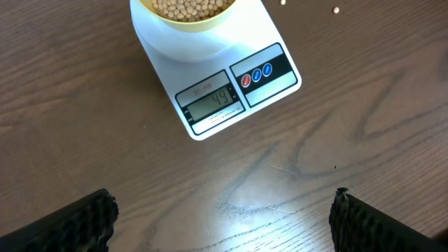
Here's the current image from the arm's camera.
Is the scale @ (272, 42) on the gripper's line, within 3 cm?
no
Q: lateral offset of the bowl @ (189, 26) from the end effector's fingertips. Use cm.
3.5 cm to the left
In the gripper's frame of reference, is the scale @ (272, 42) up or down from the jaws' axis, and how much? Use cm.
4.3 cm up
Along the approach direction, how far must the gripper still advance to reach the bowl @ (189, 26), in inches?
6.6 in
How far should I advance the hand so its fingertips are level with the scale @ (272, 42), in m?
0.217 m
